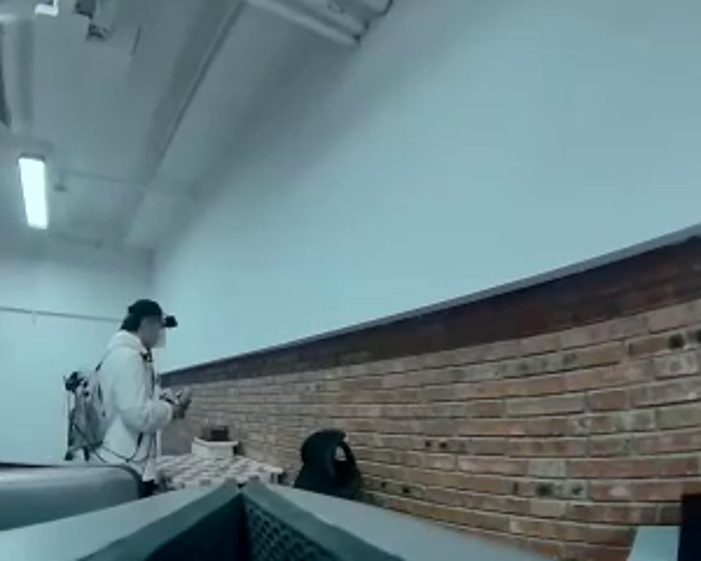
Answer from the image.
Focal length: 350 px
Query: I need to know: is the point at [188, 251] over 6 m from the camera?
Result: no
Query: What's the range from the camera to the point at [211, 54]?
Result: around 1.84 m
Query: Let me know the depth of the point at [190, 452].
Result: around 2.73 m
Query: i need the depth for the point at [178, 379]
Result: around 3.22 m
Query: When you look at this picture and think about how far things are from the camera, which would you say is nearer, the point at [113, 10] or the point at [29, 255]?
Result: the point at [113, 10]
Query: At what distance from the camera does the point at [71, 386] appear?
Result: around 1.34 m
